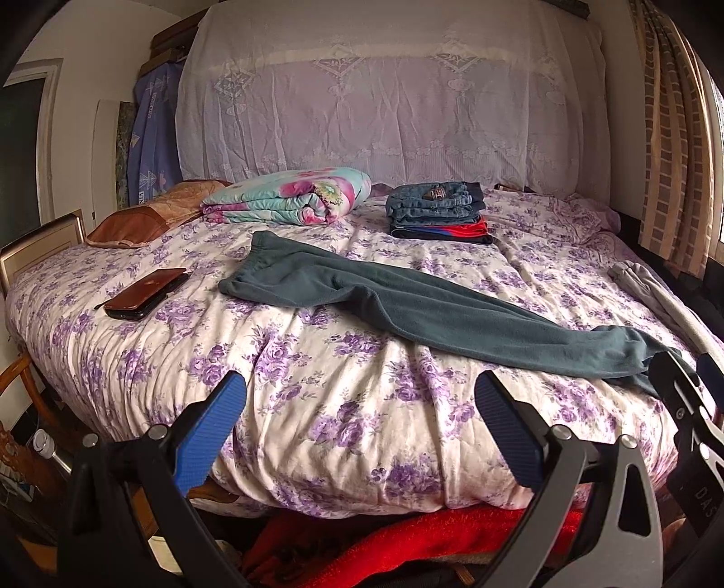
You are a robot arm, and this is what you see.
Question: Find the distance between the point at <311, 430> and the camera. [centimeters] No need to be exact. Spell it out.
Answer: nineteen centimetres

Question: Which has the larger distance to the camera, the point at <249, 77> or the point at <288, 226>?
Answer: the point at <249, 77>

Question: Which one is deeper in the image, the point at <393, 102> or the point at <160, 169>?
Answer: the point at <160, 169>

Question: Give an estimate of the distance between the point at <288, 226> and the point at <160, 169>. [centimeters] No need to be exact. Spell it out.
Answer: one hundred seven centimetres

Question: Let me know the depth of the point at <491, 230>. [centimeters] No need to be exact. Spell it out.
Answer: seventy-three centimetres

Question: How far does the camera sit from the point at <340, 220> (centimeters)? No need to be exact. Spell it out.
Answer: sixty-seven centimetres

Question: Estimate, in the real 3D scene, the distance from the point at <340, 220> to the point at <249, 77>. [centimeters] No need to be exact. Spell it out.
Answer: eighty-one centimetres

